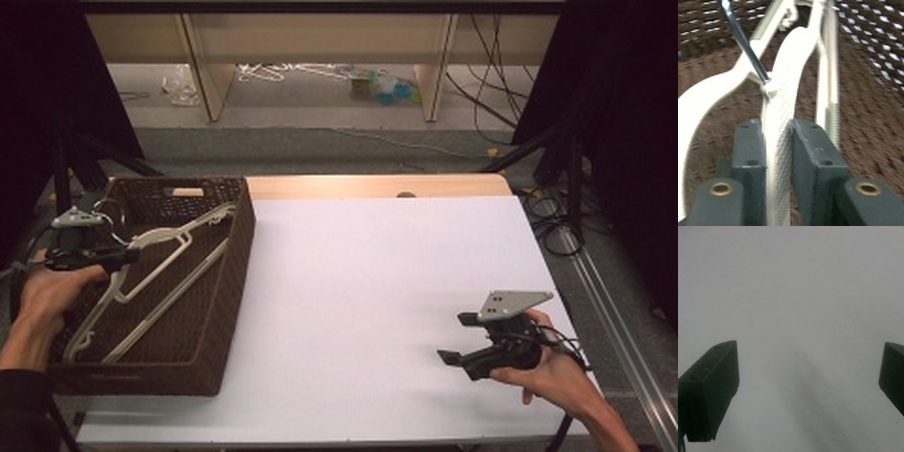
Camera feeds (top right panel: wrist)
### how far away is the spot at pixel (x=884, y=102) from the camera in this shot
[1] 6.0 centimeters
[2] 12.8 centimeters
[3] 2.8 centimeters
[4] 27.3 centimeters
4

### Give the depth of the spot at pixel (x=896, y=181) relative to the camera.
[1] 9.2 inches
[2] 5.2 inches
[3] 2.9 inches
1

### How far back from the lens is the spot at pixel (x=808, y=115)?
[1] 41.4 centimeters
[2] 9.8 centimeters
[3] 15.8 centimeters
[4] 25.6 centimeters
4

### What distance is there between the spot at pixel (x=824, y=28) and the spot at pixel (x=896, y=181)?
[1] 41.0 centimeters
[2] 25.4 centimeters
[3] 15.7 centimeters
3

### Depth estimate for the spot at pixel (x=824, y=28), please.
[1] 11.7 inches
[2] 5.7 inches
1

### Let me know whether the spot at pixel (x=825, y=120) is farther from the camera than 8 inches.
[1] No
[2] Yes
2

